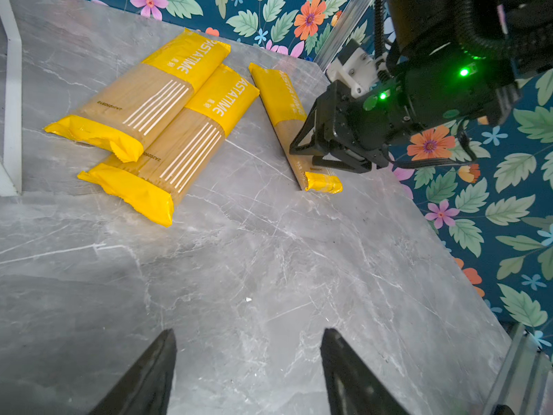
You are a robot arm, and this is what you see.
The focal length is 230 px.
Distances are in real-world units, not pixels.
range the point at (139,158) to the point at (90,278):
11 cm
range the point at (318,338) to the point at (291,36):
64 cm
range the point at (493,208) to the point at (40,250):
69 cm
